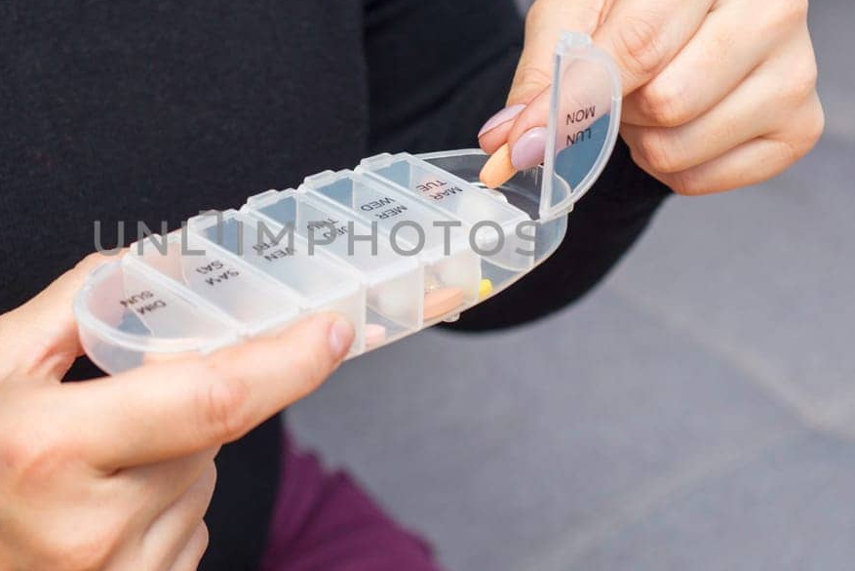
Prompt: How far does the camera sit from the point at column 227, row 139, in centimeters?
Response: 65

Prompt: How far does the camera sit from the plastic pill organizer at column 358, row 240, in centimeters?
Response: 55

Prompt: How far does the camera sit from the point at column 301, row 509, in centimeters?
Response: 77

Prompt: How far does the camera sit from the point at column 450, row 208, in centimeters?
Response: 57

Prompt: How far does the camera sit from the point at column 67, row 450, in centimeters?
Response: 47

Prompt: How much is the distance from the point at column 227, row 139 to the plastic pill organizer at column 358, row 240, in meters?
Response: 0.12

